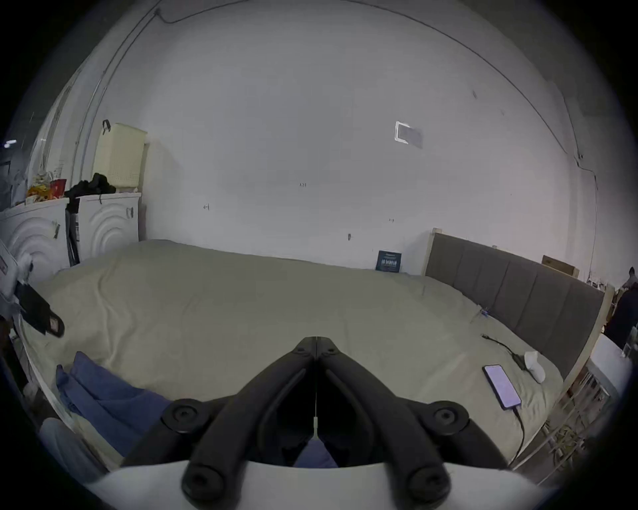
Straight-line distance, the surface at <306, 358> to the surface at <389, 230>: 123.5 centimeters.
The surface at <353, 118> is at a depth of 101.9 centimeters.
From where the picture was taken, the surface at <428, 166> is about 110.7 centimeters away.
The camera sees the surface at <294, 254> at a depth of 120.5 centimeters.
The image puts the surface at <303, 315> at a depth of 54.5 centimeters.
The distance from the camera to the surface at <389, 230> is 120.1 centimeters.
From the viewpoint of this photo, the surface at <345, 278> is 92.9 centimeters away.
